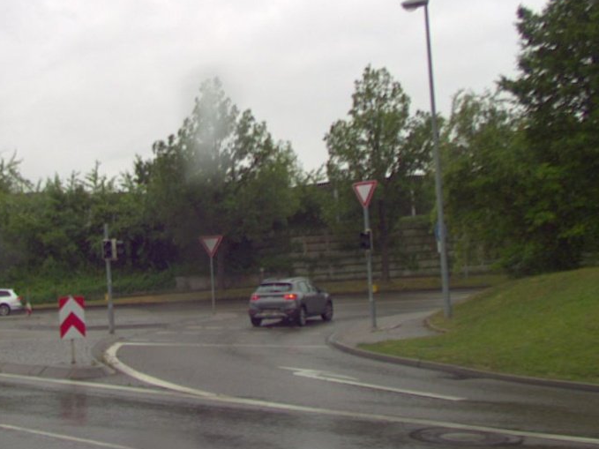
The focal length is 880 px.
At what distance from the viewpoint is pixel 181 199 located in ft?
160

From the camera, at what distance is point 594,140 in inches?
897

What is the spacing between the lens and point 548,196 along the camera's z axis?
82.1 ft

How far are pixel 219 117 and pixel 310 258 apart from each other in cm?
1133

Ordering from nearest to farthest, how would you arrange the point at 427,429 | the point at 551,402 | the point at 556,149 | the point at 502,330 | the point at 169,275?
1. the point at 427,429
2. the point at 551,402
3. the point at 502,330
4. the point at 556,149
5. the point at 169,275

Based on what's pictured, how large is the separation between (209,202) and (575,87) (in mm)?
32179

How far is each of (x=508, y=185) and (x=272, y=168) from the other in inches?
1042

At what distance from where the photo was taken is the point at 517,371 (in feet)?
48.8

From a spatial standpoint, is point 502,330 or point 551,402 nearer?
point 551,402

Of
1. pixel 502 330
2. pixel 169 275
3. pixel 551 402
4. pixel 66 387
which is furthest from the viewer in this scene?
pixel 169 275

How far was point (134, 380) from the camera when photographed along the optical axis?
14.6m

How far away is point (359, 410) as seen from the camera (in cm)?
1135

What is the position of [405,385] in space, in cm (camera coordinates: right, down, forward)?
(158, 242, 1402)

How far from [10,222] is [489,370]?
152 feet

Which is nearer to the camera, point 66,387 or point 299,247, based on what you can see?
point 66,387

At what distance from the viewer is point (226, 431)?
106 feet

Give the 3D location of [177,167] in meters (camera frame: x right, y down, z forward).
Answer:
(-7.31, -3.33, 52.35)

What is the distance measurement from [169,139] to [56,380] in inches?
1404

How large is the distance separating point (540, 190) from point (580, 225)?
132cm

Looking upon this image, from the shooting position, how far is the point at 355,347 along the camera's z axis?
2044cm

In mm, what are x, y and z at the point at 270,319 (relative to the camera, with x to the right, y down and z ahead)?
(-959, 2877, 27510)

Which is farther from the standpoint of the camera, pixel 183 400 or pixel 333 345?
pixel 333 345

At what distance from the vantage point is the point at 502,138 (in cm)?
2543
